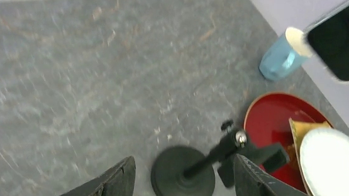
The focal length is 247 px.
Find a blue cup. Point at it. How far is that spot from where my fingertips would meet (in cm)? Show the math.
Where the fingertips would meet: at (184, 161), depth ≈ 14.9 cm
Blue cup: at (276, 59), depth ≈ 56.4 cm
Ahead = object depth − fingertip depth = 56.4 − 14.9 = 41.5 cm
Right of the fingertips ≈ 20.7 cm
Down from the fingertips ≈ -18.2 cm
Distance = √(ahead² + right² + down²) = √(41.5² + 20.7² + (-18.2)²) = 49.8 cm
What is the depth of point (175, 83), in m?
0.500
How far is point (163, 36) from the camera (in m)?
0.544
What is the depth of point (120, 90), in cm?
44.4
